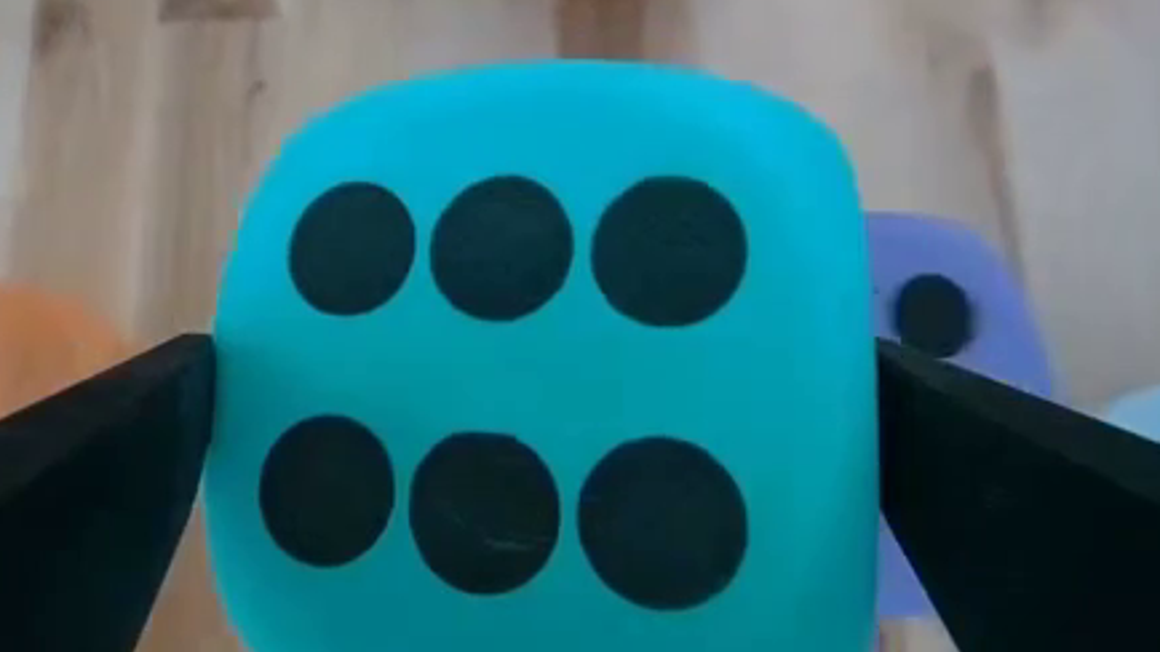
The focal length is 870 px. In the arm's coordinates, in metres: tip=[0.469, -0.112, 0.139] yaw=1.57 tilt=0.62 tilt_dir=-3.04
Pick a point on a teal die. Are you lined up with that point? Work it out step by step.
Teal die: pixel (543, 484)
Going straight down, the gripper lands at: (537, 372)
Offset right in the image: about 0.000 m
Offset up in the image: about -0.013 m
Image right, in the arm's axes = (cos(yaw), sin(yaw)) = (cos(1.57), sin(1.57)) = (0.001, 1.000)
Image up, in the arm's axes = (-sin(yaw), cos(yaw)) = (-1.000, 0.001)
Move = offset right * image right + offset up * image up = 0.000 * (0.001, 1.000) + (-0.013) * (-1.000, 0.001) = (0.013, 0.000) m
Target = tip + move = (0.469, -0.112) + (0.013, 0.000) = (0.482, -0.112) m
Length of the move = sqrt(0.013^2 + 0.000^2) = 0.013 m
Lined up (within 0.02 m)? 0.013 < 0.02, so yes
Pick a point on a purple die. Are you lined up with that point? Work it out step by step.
Purple die: pixel (952, 311)
Going straight down, the gripper lands at: (537, 372)
Offset right in the image: about 0.084 m
Offset up in the image: about 0.019 m
Image right, in the arm's axes = (cos(yaw), sin(yaw)) = (cos(1.57), sin(1.57)) = (0.001, 1.000)
Image up, in the arm's axes = (-sin(yaw), cos(yaw)) = (-1.000, 0.001)
Move = offset right * image right + offset up * image up = 0.084 * (0.001, 1.000) + 0.019 * (-1.000, 0.001) = (-0.019, 0.084) m
Target = tip + move = (0.469, -0.112) + (-0.019, 0.084) = (0.450, -0.028) m
Length of the move = sqrt((-0.019)^2 + 0.084^2) = 0.086 m
Lined up (within 0.02 m)? 0.086 >= 0.02, so no
